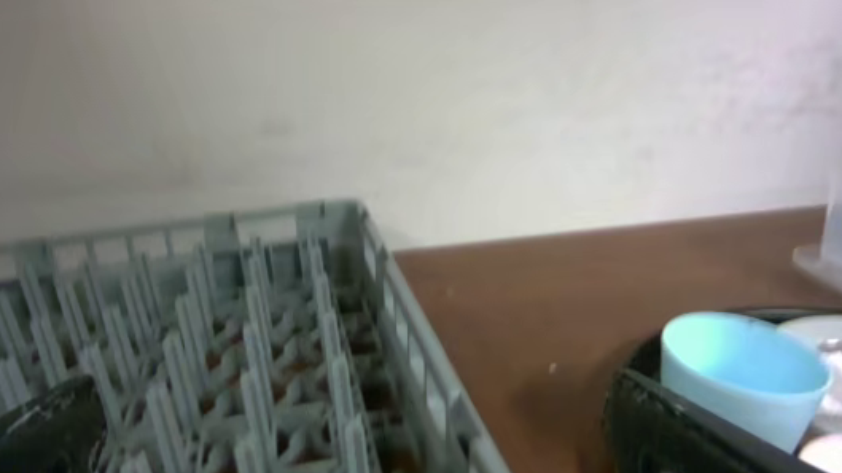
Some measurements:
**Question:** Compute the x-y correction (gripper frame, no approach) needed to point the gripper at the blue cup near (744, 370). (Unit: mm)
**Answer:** In the gripper frame, pointing the fingers straight at the blue cup near (744, 370) calls for a shift of 236 mm to the right and 148 mm down.

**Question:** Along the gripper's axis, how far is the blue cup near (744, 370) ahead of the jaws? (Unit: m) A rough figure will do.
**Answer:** The forward offset of the blue cup near (744, 370) from the gripper's fingertips along the approach axis is 0.17 m.

